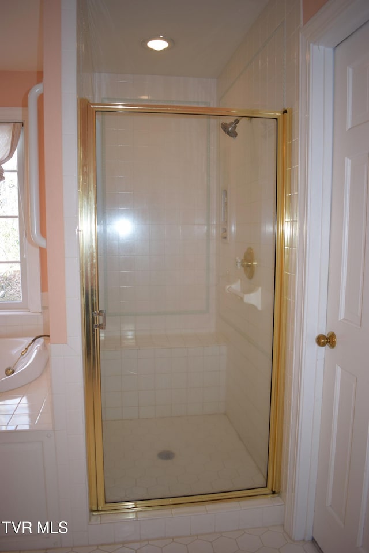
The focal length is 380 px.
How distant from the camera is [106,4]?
1.84m

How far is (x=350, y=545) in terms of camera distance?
1395mm

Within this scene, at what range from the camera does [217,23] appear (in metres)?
2.01

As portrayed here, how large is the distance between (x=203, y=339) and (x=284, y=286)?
575 mm

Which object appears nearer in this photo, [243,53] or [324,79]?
[324,79]

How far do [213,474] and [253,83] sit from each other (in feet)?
6.65

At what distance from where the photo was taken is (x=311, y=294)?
5.08 feet

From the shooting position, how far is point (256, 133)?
1779 mm

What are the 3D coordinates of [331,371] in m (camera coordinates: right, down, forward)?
(0.59, 0.38, 1.54)

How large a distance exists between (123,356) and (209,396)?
1.70 feet

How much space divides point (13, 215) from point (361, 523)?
275 cm

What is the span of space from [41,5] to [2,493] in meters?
2.26

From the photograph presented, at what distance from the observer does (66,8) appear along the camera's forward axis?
4.63ft

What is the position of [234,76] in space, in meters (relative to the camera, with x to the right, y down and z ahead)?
(0.30, -1.18, 2.26)

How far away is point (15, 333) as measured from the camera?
9.34 feet

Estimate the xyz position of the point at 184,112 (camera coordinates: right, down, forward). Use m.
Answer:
(0.00, -0.69, 1.62)

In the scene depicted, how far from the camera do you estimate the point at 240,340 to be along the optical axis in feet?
6.74

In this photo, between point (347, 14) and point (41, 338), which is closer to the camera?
point (347, 14)

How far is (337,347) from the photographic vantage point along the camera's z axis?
149cm

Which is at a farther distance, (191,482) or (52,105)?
(191,482)

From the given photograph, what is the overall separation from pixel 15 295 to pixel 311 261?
2.29 metres

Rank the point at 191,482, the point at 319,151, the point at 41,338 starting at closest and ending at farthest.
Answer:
the point at 319,151, the point at 191,482, the point at 41,338

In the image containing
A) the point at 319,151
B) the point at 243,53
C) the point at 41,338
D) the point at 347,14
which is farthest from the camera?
the point at 41,338
